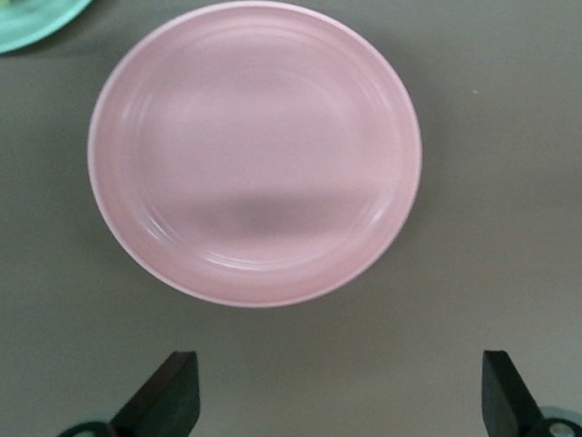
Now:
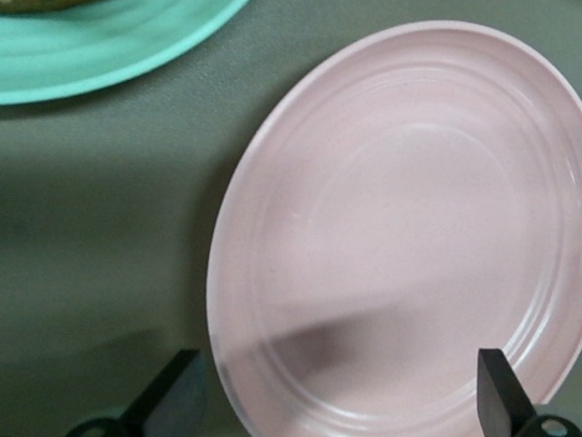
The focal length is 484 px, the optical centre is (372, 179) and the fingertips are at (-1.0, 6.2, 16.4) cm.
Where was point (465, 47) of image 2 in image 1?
[283, 16]
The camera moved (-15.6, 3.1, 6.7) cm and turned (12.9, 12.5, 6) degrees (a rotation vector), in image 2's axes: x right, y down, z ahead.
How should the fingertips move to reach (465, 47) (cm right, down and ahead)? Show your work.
In image 1: (283, 16)
Lens distortion: small
Without the rotation = (283, 16) rotated by (-12.9, -12.5, -6) degrees = (163, 140)
Parallax in x = 163 - 465 = -302 px
Pixels from centre = 163 - 372 = -209 px
Depth = (focal length * move right - pixels from centre * move ahead) / parallax = (484 * (-15.6) - (-209) * 6.7) / (-302) = (-7550.4 - (-1400.3)) / (-302) = -6150.1 / (-302) = 20.4 cm
Right of the camera = (x - centre x) * depth / focal length = (465 - 372) * 20.4 / 484 = 3.9 cm
Down from the camera = (y - centre y) * depth / focal length = (47 - 179) * 20.4 / 484 = -5.6 cm
From the fingertips = (right, down, depth) - fingertips = (3.9, -5.6, 20.4) - (-1.0, 6.2, 16.4) = (4.9, -11.8, 4.0) cm
Between the fingers? no
